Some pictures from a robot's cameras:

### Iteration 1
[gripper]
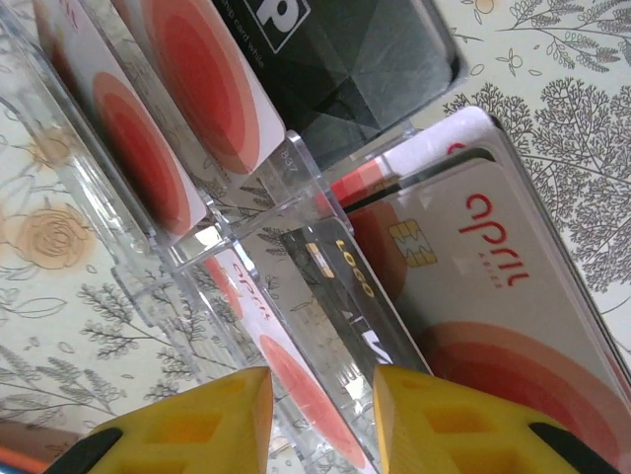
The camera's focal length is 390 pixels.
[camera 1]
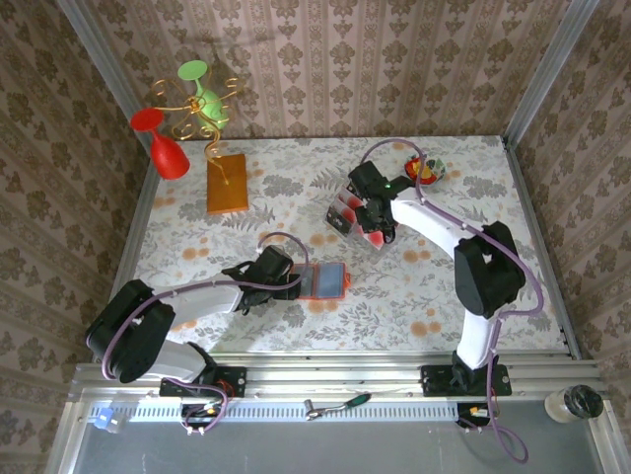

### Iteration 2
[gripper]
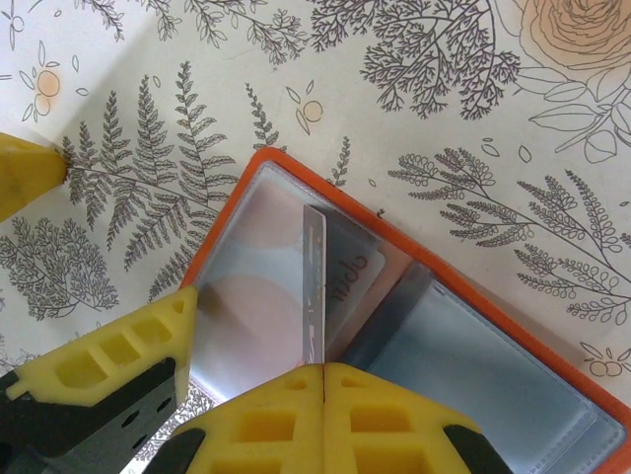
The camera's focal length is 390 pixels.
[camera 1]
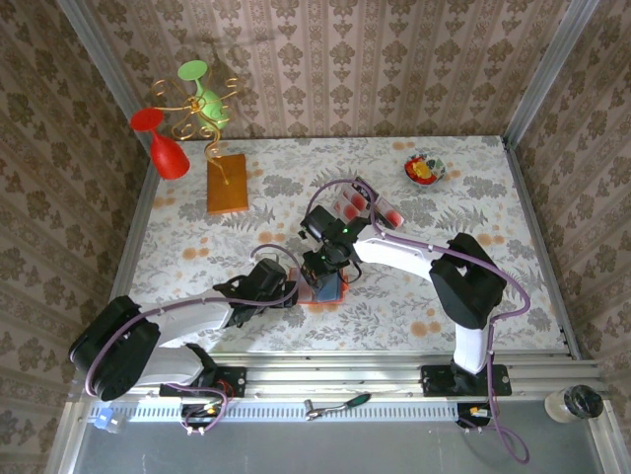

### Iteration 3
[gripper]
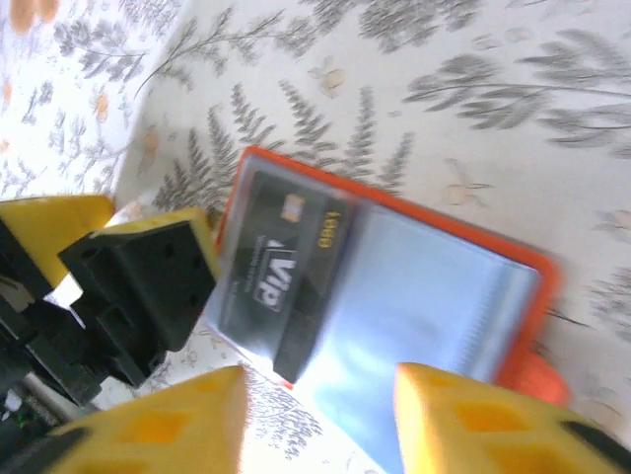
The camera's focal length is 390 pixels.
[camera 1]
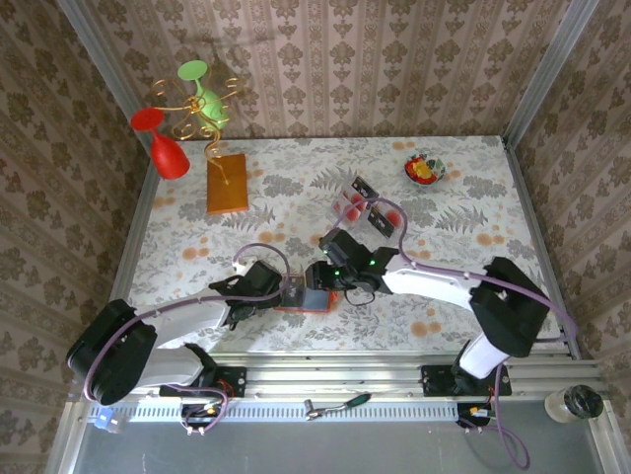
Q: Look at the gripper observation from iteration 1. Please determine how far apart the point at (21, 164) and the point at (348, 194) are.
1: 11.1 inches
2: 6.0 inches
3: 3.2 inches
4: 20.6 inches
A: 2: 6.0 inches
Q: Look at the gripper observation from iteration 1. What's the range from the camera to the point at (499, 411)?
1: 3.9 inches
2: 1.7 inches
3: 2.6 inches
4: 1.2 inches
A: 3: 2.6 inches
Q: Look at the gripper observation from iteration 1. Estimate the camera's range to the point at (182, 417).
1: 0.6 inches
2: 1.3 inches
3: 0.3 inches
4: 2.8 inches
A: 4: 2.8 inches
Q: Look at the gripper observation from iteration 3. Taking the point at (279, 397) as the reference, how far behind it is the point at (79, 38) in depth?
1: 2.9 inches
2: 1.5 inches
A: 1: 2.9 inches
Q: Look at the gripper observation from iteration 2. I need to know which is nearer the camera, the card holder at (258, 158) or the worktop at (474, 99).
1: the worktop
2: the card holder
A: 1: the worktop
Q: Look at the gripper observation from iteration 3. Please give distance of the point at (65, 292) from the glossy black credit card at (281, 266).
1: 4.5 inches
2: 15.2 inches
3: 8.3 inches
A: 3: 8.3 inches
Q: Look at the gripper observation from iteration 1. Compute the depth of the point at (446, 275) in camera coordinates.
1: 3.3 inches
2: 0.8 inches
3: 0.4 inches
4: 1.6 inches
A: 1: 3.3 inches
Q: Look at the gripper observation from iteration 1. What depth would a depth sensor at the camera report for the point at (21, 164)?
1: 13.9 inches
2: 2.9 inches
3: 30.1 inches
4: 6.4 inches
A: 4: 6.4 inches
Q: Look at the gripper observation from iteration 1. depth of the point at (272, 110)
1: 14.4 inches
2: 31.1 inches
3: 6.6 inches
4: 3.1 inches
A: 4: 3.1 inches
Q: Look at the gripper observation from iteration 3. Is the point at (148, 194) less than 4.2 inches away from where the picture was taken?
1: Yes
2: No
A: 2: No
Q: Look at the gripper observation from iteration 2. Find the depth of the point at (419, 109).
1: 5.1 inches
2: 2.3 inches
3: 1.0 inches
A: 1: 5.1 inches
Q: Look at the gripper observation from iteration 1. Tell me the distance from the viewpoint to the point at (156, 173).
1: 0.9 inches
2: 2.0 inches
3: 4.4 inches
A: 3: 4.4 inches
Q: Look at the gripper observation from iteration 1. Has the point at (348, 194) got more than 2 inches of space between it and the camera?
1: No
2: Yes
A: 2: Yes
